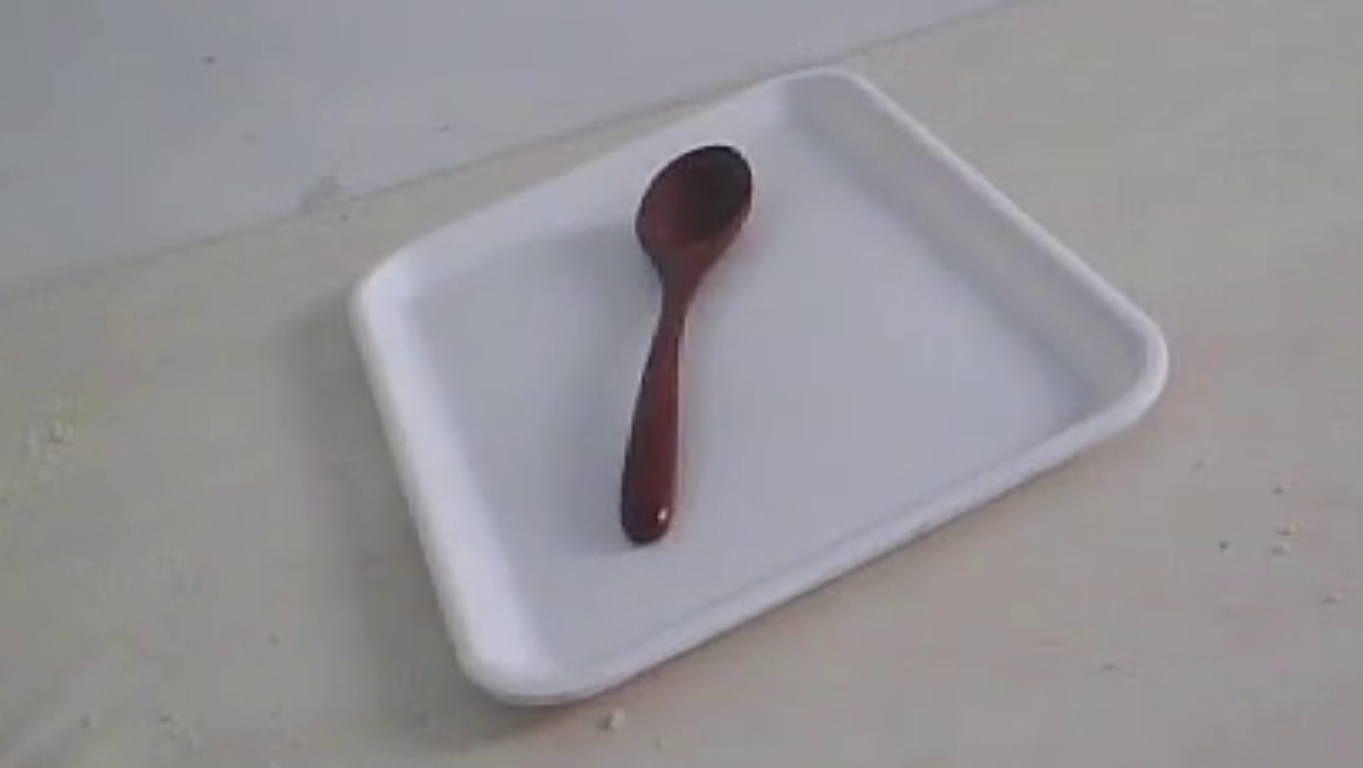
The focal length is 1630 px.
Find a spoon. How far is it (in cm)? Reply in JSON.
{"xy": [693, 211], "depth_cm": 54.7}
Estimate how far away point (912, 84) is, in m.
0.599
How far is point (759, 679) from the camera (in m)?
0.385
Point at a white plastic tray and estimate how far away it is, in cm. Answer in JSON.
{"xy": [899, 350], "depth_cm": 47.1}
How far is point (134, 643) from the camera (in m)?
0.459
